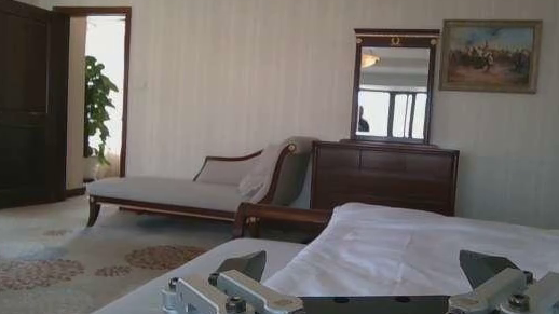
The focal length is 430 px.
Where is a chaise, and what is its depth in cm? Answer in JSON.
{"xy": [268, 175], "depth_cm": 330.7}
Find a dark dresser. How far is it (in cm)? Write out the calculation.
Pixel: (393, 175)
Opposite edges: (313, 173), (456, 180)
Span in pixels = √((456 − 313)² + (180 − 173)²) = 143 px
Real span ≈ 112.4 cm
Distance from the camera = focal length × real span ÷ span in pixels = 430 × 112.4 ÷ 143 = 338.0 cm
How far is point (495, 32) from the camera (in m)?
3.54
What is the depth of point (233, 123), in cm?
406.4
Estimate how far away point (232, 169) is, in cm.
395.8
